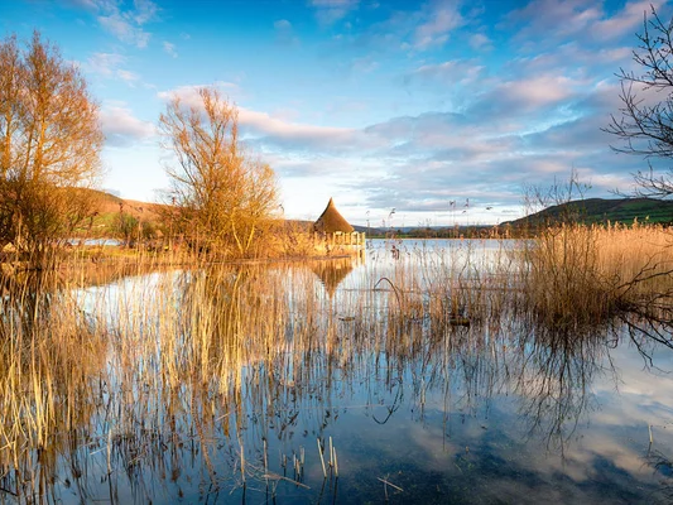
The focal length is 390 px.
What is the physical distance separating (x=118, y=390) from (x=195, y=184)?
16415 mm

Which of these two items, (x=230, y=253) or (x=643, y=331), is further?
(x=230, y=253)

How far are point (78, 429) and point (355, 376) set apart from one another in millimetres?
2790

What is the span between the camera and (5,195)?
45.1 ft

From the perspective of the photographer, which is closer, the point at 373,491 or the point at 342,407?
the point at 373,491

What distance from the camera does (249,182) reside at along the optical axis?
19942mm

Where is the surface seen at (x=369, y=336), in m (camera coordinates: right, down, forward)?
(0.51, 1.31, 6.12)

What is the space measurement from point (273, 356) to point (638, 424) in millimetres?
3835

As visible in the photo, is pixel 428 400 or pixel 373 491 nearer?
pixel 373 491

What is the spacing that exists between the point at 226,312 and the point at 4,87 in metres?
13.2

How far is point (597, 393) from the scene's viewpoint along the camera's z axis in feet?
14.2

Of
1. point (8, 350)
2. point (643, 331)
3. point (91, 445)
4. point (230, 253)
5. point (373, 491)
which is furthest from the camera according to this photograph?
point (230, 253)

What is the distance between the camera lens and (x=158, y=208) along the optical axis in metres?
20.0

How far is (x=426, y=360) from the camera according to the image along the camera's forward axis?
17.2 feet

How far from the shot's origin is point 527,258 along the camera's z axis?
795 cm

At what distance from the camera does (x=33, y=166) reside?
14.3 meters

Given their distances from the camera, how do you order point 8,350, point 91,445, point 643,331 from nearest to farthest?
point 91,445 < point 8,350 < point 643,331

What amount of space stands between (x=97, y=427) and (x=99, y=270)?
201 cm

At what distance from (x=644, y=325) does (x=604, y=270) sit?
1.46 m

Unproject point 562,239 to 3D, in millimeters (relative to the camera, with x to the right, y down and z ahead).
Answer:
(4313, -255, 7445)

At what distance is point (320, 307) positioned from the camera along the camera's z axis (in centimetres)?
724

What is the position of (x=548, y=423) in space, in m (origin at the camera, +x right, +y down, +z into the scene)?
(1.95, 1.57, 3.58)

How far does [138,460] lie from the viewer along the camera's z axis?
289cm
